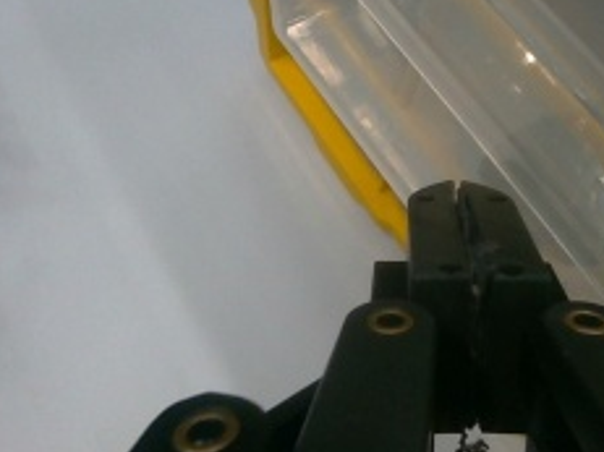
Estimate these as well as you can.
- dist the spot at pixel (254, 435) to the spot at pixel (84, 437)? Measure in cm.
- 30.9 centimeters
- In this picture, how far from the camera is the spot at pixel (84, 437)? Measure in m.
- 0.334 meters
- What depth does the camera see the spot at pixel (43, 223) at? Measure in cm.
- 38.2 centimeters
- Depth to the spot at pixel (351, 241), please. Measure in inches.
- 14.5 inches
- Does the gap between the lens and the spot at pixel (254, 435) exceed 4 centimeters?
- yes
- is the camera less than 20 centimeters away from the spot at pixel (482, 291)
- yes
